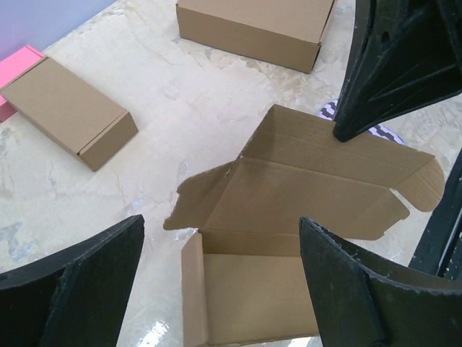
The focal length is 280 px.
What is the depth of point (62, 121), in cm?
38.8
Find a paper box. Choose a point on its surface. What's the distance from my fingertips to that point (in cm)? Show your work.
Where the fingertips would meet: pixel (220, 222), depth ~ 14.8 cm
Paper box: pixel (276, 32), depth ~ 46.0 cm
Ahead = object depth - fingertip depth = 46.0 - 14.8 = 31.2 cm
Right of the fingertips ~ 7.6 cm
Down from the fingertips ~ -26.0 cm
Total distance = sqrt(ahead**2 + right**2 + down**2) = sqrt(31.2**2 + 7.6**2 + (-26.0)**2) = 41.3 cm
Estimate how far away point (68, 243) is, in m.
0.370
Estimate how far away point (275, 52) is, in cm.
49.1
